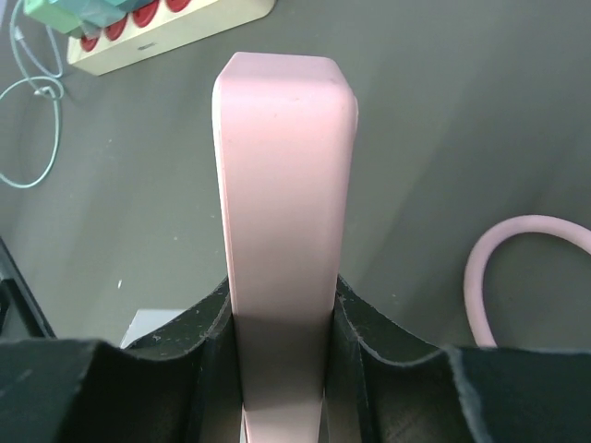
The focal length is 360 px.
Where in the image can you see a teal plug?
[77, 11]

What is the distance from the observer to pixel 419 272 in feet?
0.585

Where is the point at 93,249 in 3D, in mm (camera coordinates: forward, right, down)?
(363, -204, 25)

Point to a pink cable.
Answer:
(476, 277)

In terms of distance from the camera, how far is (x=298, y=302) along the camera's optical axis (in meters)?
0.093

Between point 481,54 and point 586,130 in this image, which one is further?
point 481,54

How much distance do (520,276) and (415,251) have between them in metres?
0.046

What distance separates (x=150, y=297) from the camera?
302 mm

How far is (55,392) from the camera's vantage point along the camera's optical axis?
0.032m

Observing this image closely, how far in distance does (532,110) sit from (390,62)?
76mm

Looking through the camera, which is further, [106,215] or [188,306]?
[106,215]

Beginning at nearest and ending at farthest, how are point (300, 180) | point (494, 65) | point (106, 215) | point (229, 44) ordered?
point (300, 180)
point (494, 65)
point (229, 44)
point (106, 215)

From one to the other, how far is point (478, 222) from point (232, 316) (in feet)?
0.407

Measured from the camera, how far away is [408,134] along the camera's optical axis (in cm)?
18.7

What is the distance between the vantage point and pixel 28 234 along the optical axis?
0.463m

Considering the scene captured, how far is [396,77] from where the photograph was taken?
19.3 cm

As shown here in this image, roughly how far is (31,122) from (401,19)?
0.507 meters

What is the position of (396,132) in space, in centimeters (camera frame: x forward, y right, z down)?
(19.0, 5.3, -4.9)

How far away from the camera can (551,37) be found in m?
0.154
